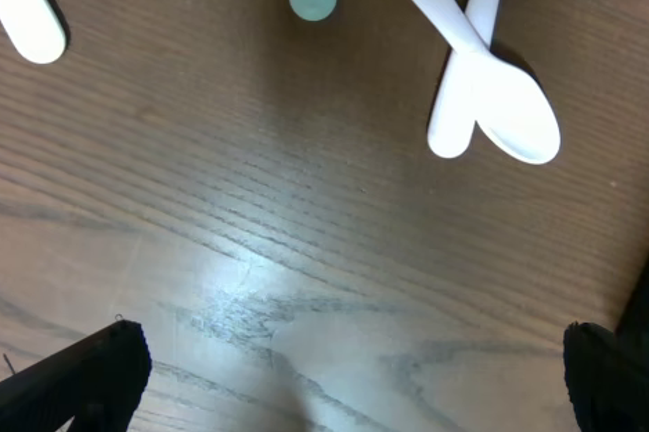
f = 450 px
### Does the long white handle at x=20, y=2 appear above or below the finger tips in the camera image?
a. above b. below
a. above

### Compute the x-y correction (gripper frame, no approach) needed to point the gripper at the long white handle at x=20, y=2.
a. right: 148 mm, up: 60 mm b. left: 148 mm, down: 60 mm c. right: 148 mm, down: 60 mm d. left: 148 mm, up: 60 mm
d. left: 148 mm, up: 60 mm

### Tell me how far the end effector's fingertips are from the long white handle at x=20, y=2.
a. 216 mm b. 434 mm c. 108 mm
a. 216 mm

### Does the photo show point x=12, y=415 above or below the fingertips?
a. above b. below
b. below

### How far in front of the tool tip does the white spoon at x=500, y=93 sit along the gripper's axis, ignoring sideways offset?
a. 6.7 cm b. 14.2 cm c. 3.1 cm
b. 14.2 cm

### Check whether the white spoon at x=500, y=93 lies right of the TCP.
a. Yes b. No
a. Yes

